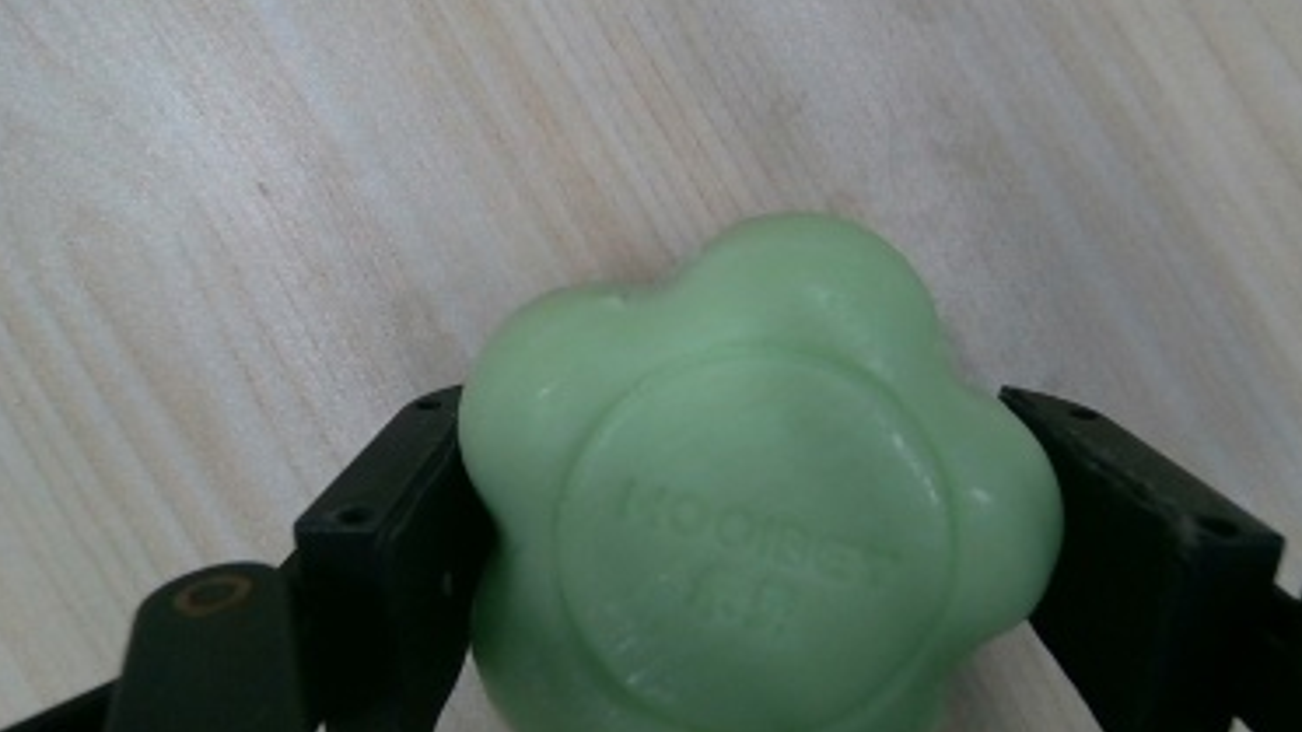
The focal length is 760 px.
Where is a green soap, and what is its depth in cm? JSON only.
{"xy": [775, 506], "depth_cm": 6.2}
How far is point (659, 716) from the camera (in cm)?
6.5
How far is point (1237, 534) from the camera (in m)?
0.065
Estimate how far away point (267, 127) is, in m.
0.104
